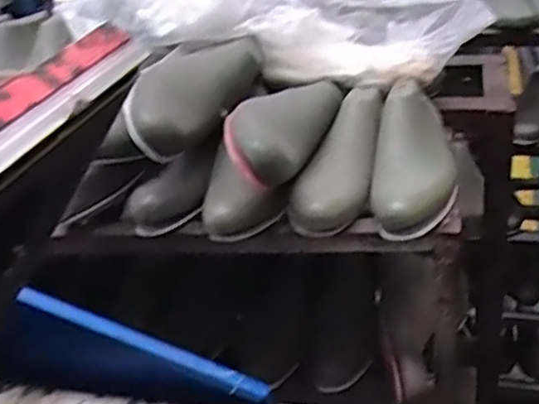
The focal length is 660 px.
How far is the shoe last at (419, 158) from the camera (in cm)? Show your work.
Edges: (413, 80), (391, 239)
Physical span ≈ 18.5 cm
Span in the image = √((413 - 391)² + (239 - 80)²) = 161 px
Distance = focal length · physical span / span in the image = 660 · 18.5 / 161 = 75.8 cm
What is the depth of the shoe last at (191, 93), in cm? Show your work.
Edges: (128, 133), (259, 49)
Physical span ≈ 17.5 cm
Span in the image = √((259 - 128)² + (133 - 49)²) = 156 px
Distance = focal length · physical span / span in the image = 660 · 17.5 / 156 = 74.0 cm
